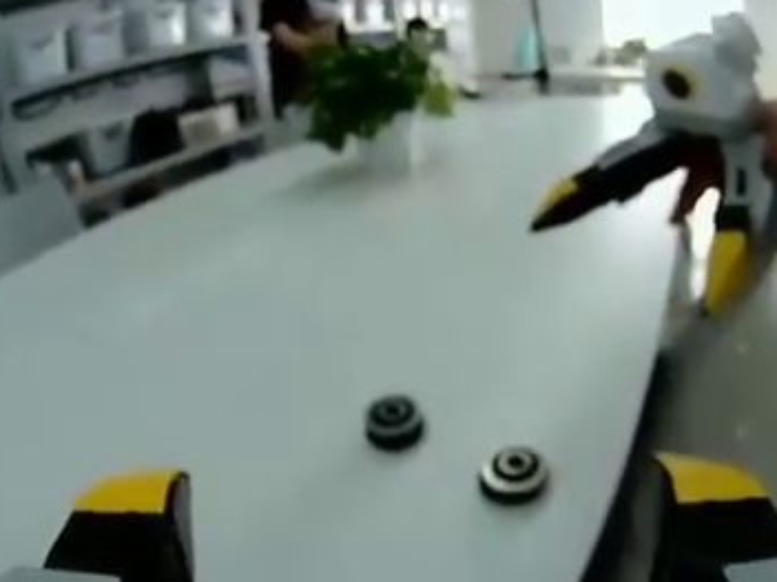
Smaller in real life: the small metal wheel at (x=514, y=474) or the potted plant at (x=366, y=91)?
a) the potted plant b) the small metal wheel
b) the small metal wheel
The small metal wheel is the destination. Which way should the potted plant be pushed: left or right?
a) right b) left
a) right
The small metal wheel is staying where it is; to get the potted plant there, must it go farther from the camera or closer to it?
a) closer b) farther
a) closer
From the small metal wheel, which vertical direction in the image leads to the potted plant? Select up or down.
a) up b) down
a) up
